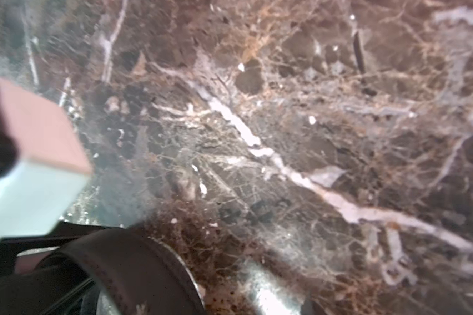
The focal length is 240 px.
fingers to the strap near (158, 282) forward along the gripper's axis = 18 millimeters
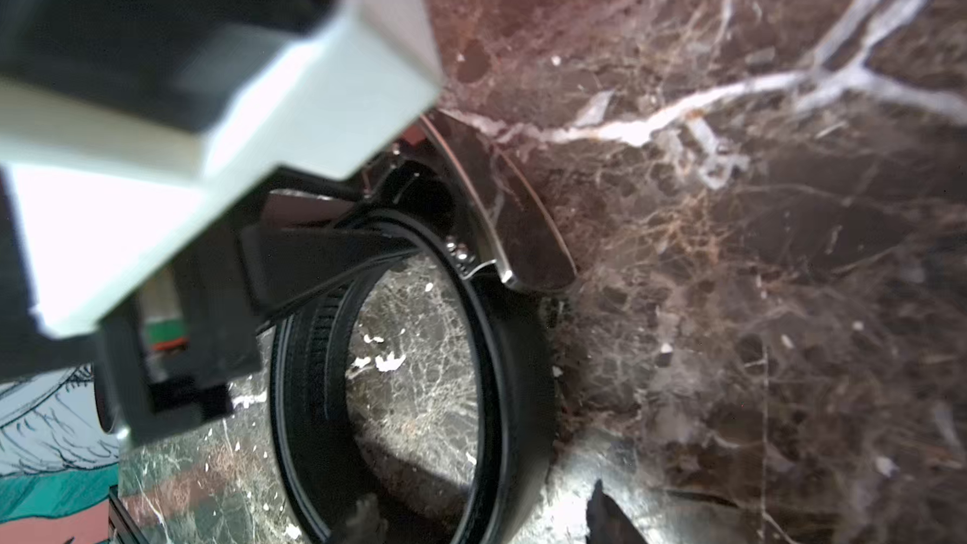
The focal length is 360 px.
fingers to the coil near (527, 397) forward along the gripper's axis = 26 millimeters
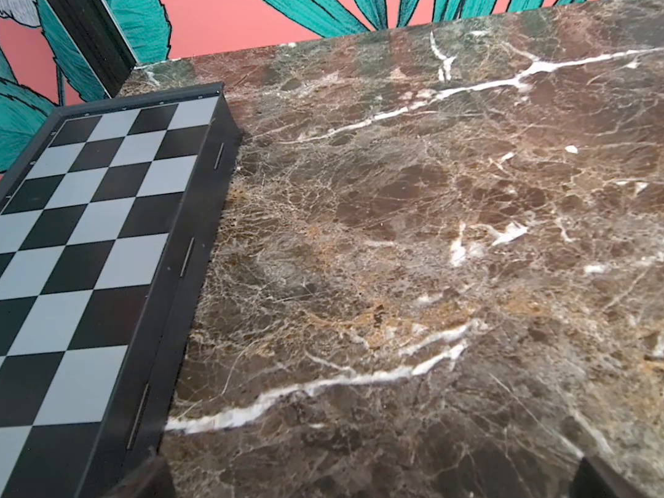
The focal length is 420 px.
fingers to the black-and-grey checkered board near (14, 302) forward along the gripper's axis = 94 millimeters
